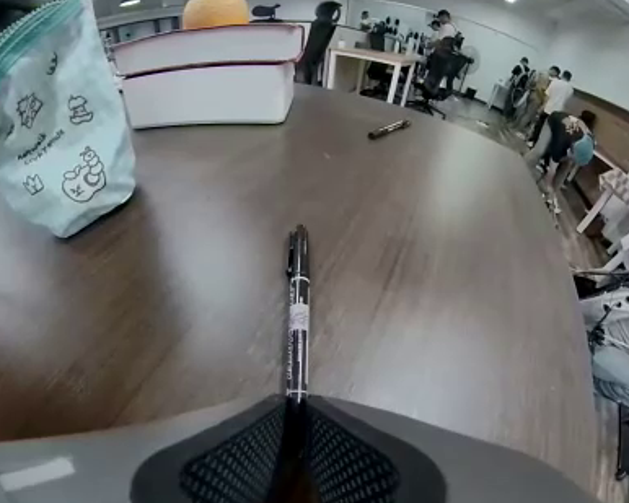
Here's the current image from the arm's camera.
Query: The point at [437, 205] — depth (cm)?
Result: 23.4 cm from the camera.
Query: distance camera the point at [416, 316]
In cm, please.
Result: It's about 14.3 cm away.
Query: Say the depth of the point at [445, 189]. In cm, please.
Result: Maybe 26.0 cm.
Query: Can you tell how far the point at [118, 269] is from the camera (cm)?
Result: Approximately 14.4 cm.
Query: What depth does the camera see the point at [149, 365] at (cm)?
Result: About 10.4 cm from the camera.
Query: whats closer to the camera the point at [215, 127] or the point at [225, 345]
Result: The point at [225, 345], by the look of it.
